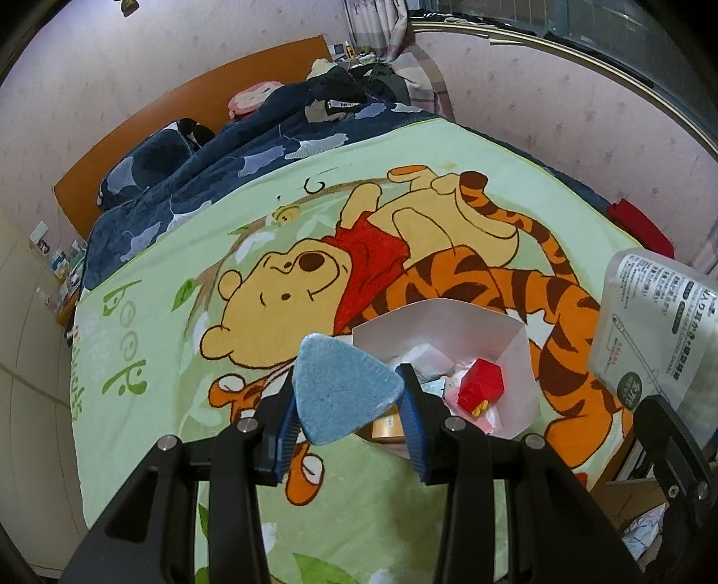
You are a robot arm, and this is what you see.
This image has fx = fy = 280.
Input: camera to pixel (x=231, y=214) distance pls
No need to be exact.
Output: Close to 72 centimeters.
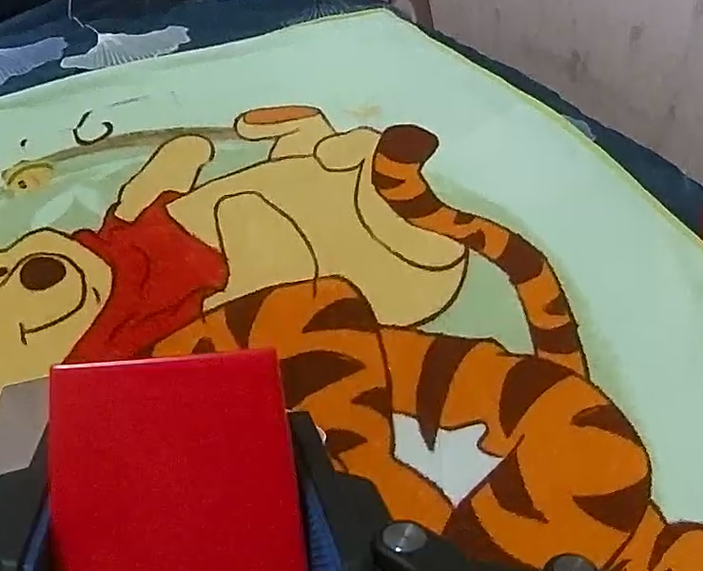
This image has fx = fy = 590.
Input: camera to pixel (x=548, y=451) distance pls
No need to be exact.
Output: Close to 50 centimeters.
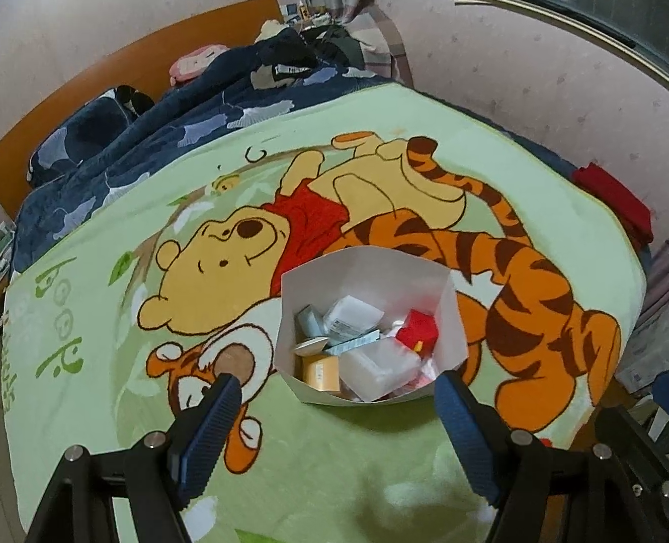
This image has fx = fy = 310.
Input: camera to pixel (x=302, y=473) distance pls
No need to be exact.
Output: Close to 35 centimeters.
